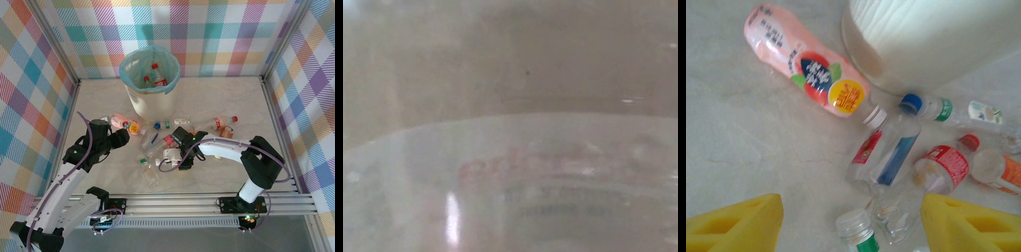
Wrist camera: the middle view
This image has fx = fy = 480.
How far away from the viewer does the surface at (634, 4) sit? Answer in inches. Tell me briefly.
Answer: Somewhere near 3.8 in.
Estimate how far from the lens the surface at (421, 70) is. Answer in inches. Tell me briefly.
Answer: Somewhere near 4.0 in.
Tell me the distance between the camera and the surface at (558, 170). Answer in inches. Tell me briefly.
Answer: Looks like 4.1 in.
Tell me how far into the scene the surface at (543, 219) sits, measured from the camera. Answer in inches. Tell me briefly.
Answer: 4.1 in or so.
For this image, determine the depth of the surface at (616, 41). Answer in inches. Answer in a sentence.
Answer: I'd estimate 3.9 in.
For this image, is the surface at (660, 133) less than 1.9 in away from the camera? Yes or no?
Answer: no
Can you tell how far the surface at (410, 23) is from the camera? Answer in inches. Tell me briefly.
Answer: About 4.0 in from the camera.
